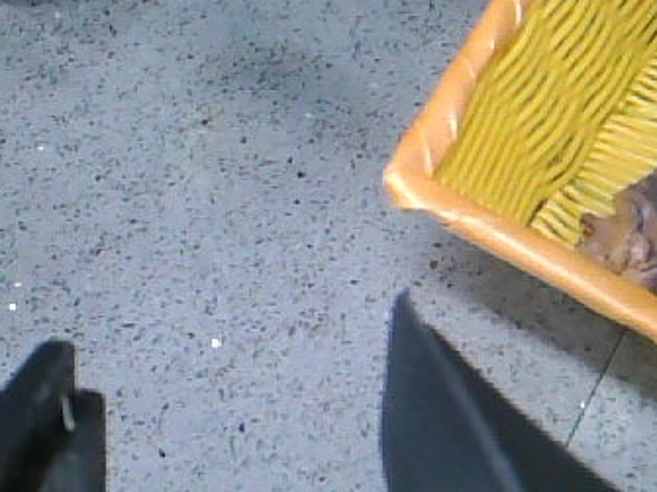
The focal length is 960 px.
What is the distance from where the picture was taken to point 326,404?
1.043 feet

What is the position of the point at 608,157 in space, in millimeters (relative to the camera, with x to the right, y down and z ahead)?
(96, -31, 348)

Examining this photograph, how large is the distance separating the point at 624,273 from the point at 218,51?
17.7 cm

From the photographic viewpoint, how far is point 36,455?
0.287 feet

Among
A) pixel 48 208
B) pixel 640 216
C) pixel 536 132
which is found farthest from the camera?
pixel 48 208

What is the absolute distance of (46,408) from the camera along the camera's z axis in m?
0.094

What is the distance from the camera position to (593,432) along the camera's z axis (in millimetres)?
315

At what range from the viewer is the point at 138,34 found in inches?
15.39

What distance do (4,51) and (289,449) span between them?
0.203m

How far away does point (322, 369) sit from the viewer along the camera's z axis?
0.323 m

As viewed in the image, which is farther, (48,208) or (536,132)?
(48,208)

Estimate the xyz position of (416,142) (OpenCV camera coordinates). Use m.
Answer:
(0.025, -0.030, 0.282)

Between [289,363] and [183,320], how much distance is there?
3.9cm

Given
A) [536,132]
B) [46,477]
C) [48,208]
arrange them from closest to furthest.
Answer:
1. [46,477]
2. [536,132]
3. [48,208]

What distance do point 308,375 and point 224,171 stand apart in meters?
0.085

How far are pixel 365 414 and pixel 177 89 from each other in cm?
14.8

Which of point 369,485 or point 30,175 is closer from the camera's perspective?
point 369,485

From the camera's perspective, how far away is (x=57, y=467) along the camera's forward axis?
94mm

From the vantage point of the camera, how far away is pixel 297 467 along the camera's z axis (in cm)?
30.8

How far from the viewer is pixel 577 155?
1.128ft

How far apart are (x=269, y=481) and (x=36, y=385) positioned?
217mm

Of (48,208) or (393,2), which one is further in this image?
(393,2)

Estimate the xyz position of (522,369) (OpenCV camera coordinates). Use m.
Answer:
(0.061, 0.038, 0.324)
